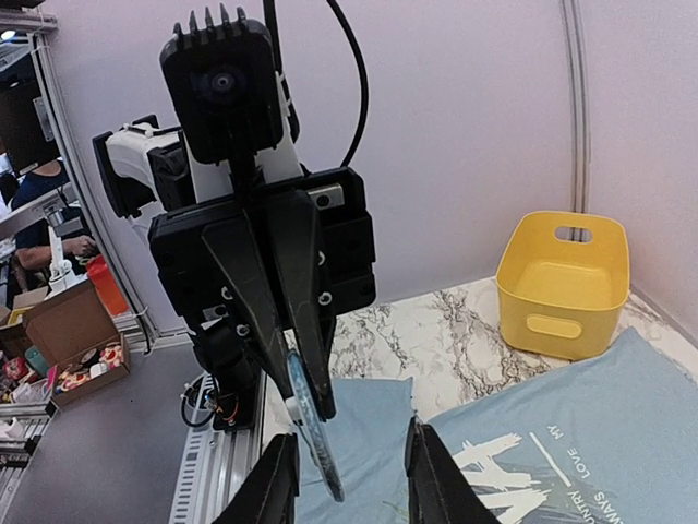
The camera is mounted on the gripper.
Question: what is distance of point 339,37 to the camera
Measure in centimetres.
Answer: 56.7 centimetres

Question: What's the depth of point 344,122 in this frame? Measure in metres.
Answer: 0.637 metres

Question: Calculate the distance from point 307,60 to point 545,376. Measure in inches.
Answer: 24.7 inches

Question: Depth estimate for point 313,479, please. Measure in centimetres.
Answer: 41.7 centimetres

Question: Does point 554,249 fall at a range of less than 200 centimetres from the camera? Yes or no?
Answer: Yes

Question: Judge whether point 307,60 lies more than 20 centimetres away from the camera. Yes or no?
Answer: Yes

